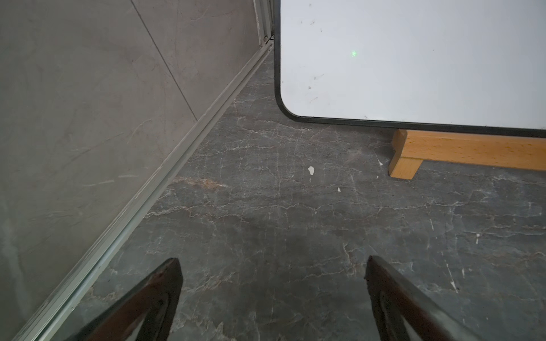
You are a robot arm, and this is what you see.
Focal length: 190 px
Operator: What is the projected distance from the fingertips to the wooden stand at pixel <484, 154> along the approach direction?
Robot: 5.8 cm
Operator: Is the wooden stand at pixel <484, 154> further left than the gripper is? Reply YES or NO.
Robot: NO
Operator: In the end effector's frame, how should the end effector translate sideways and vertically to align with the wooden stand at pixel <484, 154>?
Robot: right by 14.7 cm; up by 3.4 cm
